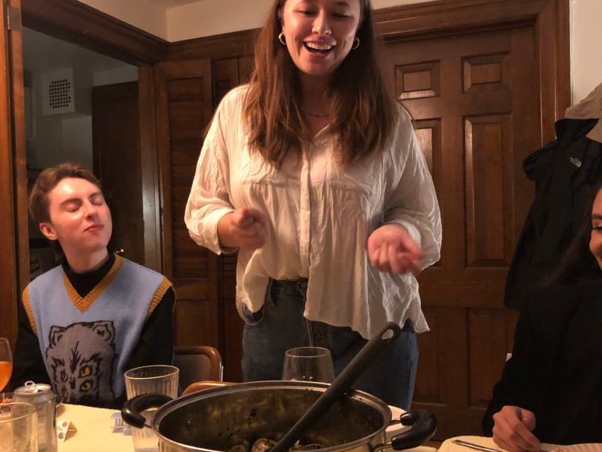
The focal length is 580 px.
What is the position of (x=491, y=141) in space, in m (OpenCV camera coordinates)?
(0.90, -0.40, 2.80)

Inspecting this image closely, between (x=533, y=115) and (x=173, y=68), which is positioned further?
(x=173, y=68)

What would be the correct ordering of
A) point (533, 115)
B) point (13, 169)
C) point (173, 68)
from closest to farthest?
point (13, 169), point (533, 115), point (173, 68)

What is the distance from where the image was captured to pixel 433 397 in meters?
2.91

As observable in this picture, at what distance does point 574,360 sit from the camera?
4.16 feet

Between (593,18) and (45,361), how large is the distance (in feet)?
8.20

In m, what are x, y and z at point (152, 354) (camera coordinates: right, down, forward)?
(-0.41, 0.36, 1.60)

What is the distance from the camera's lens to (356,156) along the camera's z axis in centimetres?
121

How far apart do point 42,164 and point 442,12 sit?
320 centimetres

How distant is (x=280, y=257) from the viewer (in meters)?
1.23

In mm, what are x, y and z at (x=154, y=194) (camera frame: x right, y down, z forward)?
(-836, -177, 3312)

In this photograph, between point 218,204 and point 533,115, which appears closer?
point 218,204

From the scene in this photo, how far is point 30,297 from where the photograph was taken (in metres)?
1.69

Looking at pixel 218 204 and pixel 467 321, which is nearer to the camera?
pixel 218 204

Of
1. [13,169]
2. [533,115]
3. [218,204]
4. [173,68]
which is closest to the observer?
[218,204]

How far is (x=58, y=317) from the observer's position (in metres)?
1.63

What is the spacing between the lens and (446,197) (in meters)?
2.87

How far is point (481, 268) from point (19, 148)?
2083mm

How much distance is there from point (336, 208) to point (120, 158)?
10.3ft

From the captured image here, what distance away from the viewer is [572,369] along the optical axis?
1270mm

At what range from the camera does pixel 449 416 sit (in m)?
2.87

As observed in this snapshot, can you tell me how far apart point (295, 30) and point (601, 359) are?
0.93 metres

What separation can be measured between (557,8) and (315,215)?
1967 mm
